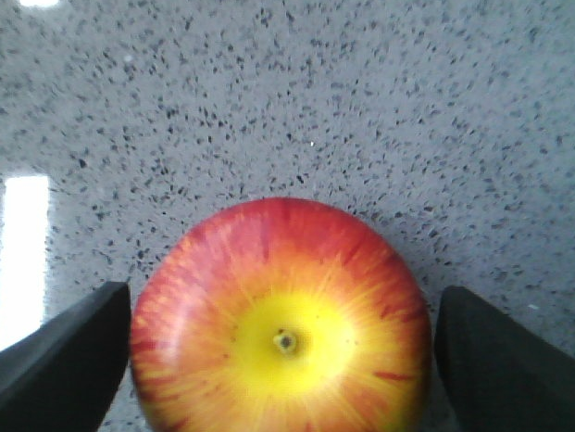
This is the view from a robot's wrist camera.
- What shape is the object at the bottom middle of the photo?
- Round, like a ball
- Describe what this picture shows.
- A red and yellow object that looks like an apple sits on a speckled grey surface, with dark gripper fingers on either side of it.
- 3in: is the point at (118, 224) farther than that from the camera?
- yes
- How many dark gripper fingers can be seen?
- There are two dark gripper fingers in view.
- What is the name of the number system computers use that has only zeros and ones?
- Binary
